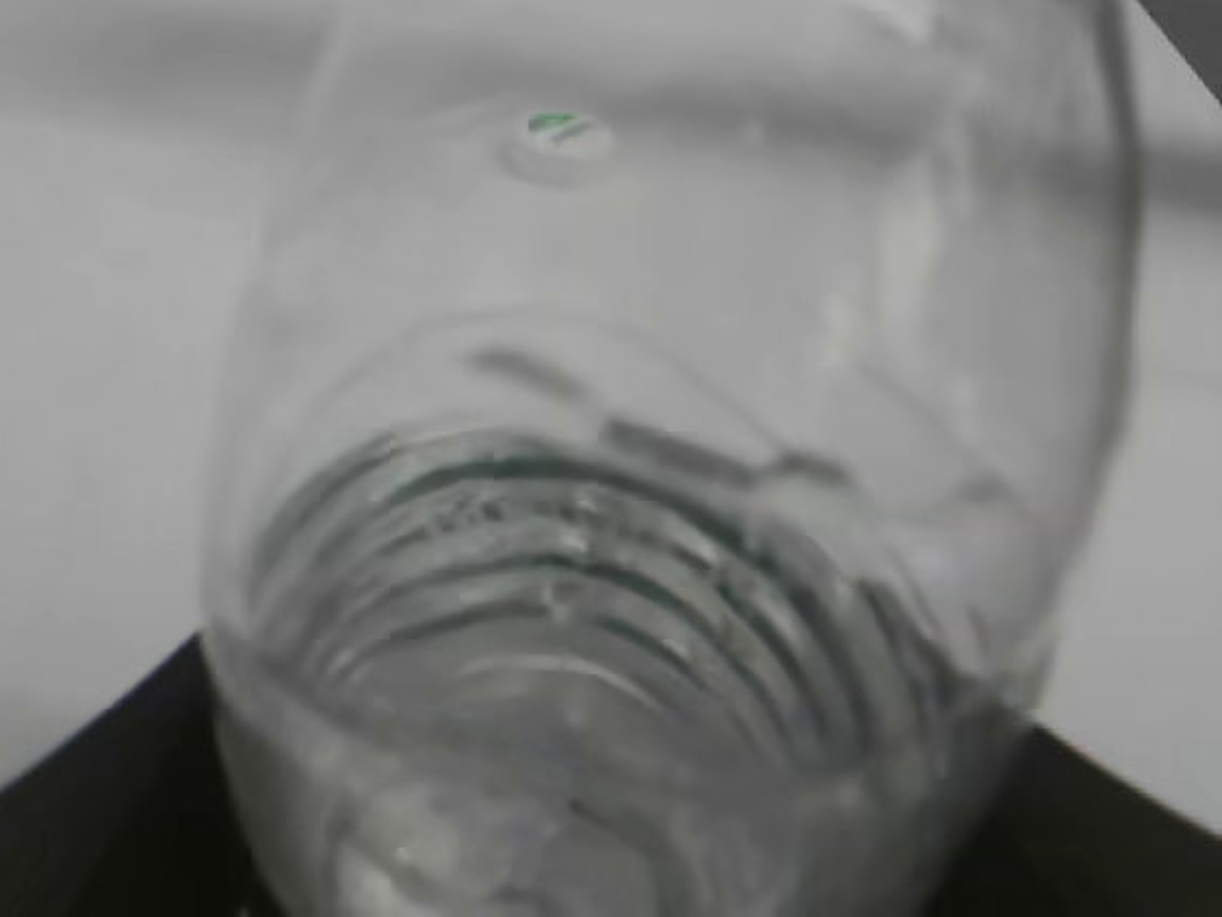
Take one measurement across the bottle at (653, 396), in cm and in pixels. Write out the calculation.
Real size ≈ 23.3 cm
Opposite edges: (226, 396), (1123, 396)
Apparent size = 1123 − 226 = 897 px
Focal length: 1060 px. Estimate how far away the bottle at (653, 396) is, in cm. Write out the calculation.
Distance from the camera = focal length × real size / apparent size = 1060 × 23.3 / 897 = 27.5 cm
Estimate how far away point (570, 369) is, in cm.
27.0
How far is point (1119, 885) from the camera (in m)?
0.068
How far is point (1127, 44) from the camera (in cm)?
46.6
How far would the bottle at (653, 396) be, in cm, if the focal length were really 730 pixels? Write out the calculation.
Distance from the camera = focal length × real size / apparent size = 730 × 23.3 / 897 = 19.0 cm
